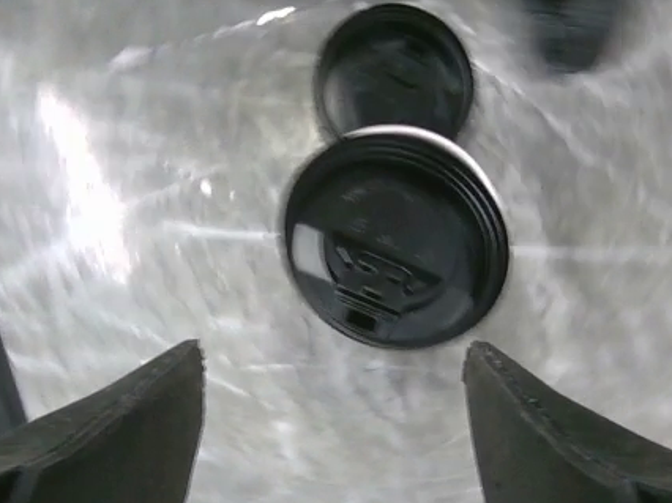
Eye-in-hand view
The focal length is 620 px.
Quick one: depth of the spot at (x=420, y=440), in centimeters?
35.4 centimeters.
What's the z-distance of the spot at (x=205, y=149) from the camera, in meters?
Its depth is about 0.363 meters.
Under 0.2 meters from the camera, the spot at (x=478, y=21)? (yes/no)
No
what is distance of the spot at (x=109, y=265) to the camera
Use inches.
That's 13.9 inches.
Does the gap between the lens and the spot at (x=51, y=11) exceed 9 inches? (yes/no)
Yes
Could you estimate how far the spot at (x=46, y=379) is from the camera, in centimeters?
It's about 34.6 centimeters away.
